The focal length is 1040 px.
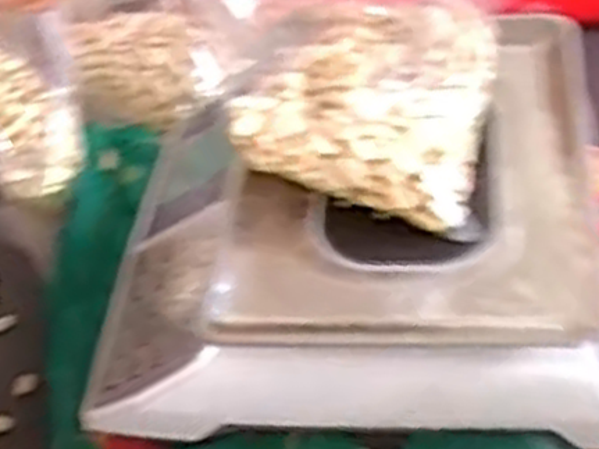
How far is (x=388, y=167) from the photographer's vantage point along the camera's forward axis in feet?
2.21

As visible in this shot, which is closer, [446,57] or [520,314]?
[520,314]

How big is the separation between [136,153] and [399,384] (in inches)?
16.58

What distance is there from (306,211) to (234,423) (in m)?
0.15

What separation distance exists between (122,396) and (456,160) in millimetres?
272

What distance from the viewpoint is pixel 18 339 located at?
100.9 cm

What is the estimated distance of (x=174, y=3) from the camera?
41.28 inches

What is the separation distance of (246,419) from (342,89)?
0.23 metres

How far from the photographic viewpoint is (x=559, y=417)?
2.094 feet

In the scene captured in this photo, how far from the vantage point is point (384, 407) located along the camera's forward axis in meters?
0.66

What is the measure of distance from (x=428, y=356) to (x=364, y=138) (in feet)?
0.49

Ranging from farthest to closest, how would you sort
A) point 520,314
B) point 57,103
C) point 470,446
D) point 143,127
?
point 143,127, point 57,103, point 470,446, point 520,314

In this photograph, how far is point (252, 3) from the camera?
1070 mm

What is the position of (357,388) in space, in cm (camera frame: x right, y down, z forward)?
(3.6, 10.2, 64.6)

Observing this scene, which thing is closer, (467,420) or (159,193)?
(467,420)

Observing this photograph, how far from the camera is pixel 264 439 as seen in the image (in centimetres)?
71.2

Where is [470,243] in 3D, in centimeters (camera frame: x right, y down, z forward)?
(11.1, 1.3, 67.5)

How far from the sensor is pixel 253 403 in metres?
0.66

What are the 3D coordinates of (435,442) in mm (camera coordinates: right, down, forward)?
(92, 147, 697)

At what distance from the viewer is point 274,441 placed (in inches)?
28.07

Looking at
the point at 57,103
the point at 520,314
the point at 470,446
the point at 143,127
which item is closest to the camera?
the point at 520,314

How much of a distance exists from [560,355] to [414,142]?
169mm

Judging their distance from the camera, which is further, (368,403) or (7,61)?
(7,61)
